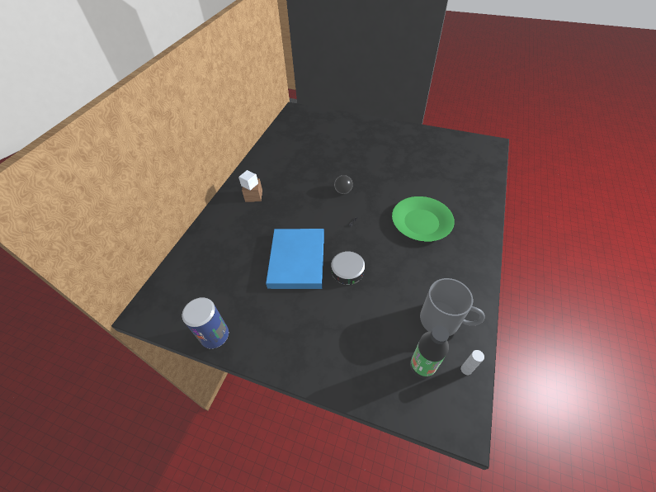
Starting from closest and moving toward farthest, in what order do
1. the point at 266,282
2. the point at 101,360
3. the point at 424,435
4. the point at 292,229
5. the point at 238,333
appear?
1. the point at 424,435
2. the point at 238,333
3. the point at 266,282
4. the point at 292,229
5. the point at 101,360

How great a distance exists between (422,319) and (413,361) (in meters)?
0.118

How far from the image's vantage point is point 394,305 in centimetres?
83.8

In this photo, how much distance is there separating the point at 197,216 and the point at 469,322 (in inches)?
31.38

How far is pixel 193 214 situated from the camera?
1018mm

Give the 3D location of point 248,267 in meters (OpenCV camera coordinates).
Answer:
(-0.210, 0.058, 0.918)

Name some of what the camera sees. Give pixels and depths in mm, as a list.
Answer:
- can (347, 267): 867 mm
- box (296, 259): 898 mm
- cylinder (472, 361): 682 mm
- bottle (430, 352): 636 mm

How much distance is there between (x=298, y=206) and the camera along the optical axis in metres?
1.053

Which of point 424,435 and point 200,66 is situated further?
point 200,66

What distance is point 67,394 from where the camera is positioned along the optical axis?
1494 millimetres

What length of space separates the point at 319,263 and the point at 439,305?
1.014 ft

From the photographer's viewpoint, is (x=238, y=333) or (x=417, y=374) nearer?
(x=417, y=374)

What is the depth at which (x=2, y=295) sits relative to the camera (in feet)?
5.943

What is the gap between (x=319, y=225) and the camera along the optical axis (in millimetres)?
1003

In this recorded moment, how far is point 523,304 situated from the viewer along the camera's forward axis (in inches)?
66.83

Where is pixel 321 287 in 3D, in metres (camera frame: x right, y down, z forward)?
(-0.017, 0.104, 0.866)

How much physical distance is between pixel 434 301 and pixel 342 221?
346 millimetres

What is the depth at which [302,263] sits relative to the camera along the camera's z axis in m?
0.889
